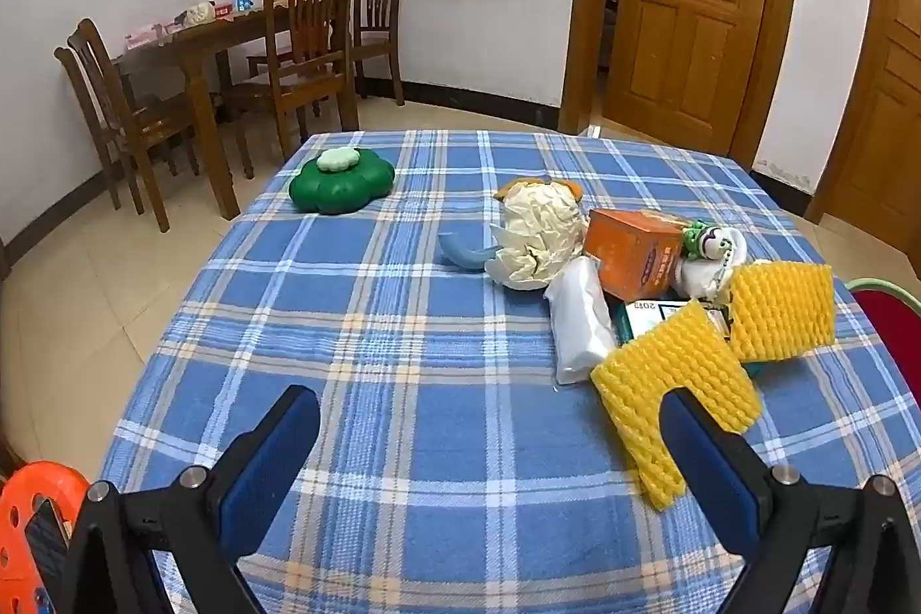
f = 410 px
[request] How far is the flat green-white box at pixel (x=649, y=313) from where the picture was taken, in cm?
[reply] 22.2 cm.
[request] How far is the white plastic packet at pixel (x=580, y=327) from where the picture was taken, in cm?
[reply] 20.2 cm.
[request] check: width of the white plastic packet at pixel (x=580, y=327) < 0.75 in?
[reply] Nope.
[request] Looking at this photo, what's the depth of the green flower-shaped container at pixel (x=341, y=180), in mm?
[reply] 317 mm.
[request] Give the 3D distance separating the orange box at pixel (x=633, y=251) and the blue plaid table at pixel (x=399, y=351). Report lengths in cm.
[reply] 14.3 cm.
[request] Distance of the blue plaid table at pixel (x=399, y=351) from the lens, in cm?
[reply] 22.0 cm.
